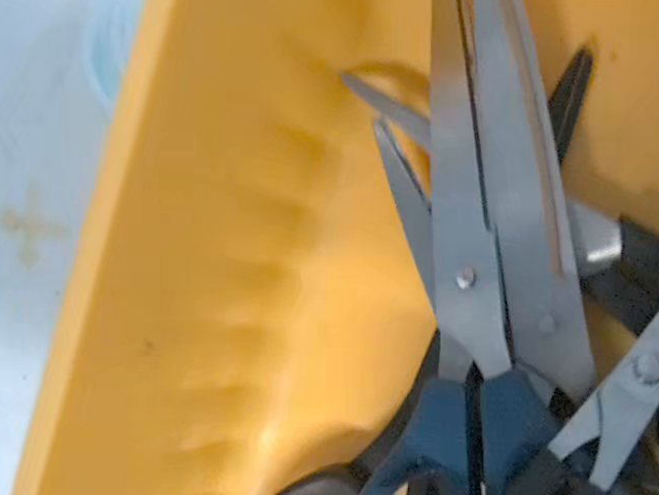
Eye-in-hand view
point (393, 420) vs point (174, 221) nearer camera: Point (174, 221).
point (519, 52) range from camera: 6 in.
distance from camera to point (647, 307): 6 in.
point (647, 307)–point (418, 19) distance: 3 in.
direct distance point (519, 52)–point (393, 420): 3 in.
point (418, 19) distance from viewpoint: 7 in.
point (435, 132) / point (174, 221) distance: 2 in.
